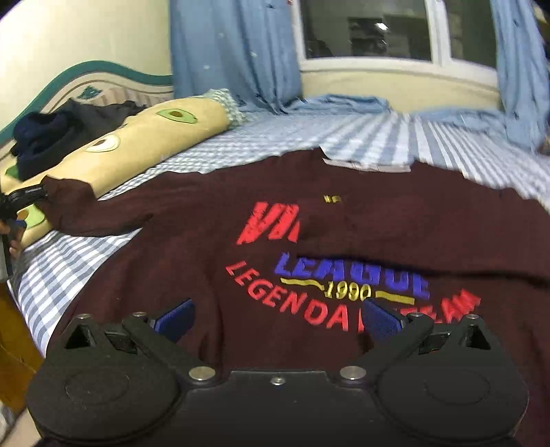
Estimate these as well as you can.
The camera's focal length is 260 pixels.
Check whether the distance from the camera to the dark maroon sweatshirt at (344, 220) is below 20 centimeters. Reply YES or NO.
NO
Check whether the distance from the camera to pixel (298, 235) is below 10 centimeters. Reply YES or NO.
NO
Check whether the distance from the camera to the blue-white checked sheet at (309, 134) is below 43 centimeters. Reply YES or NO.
NO
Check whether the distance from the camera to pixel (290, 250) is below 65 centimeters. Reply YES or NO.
YES
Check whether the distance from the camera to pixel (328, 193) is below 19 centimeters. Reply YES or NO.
NO
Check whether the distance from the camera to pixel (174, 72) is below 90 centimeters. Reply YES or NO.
NO
